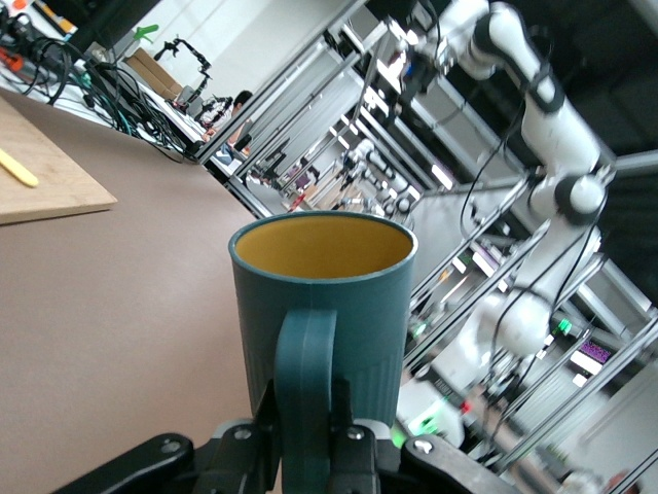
Input: Quick one: depth of the cup at (x=325, y=300), in cm?
Output: It's roughly 13.0 cm from the lens.
Input: depth of the handle at (x=305, y=359)
[cm]
Output: I'd say 11.9 cm.
Input: Can you tell me whether the surface at (x=184, y=260) or the surface at (x=403, y=304) is closer to the camera?
Output: That would be the surface at (x=403, y=304).
Input: Give an estimate of the distance between the handle at (x=305, y=359) and the cup at (x=325, y=300). [cm]
Output: It's about 2.1 cm.
Input: Distance to the surface at (x=46, y=439) exceeds distance to the surface at (x=267, y=417) by how much, in cm?
Output: Roughly 12.1 cm.
